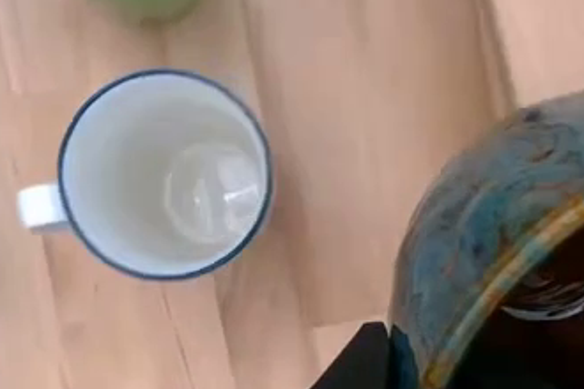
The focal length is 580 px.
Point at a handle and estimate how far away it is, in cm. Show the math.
Pixel: (41, 209)
Edge pixels: (35, 185), (46, 230)
Span in the image = √((46 − 35)² + (230 − 185)²) = 46 px
Physical span ≈ 2.0 cm
Distance = focal length × physical span / span in the image = 580 × 2.0 / 46 = 25.2 cm
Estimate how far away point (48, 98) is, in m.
0.34
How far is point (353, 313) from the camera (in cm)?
34.7
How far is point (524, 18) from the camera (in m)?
0.20
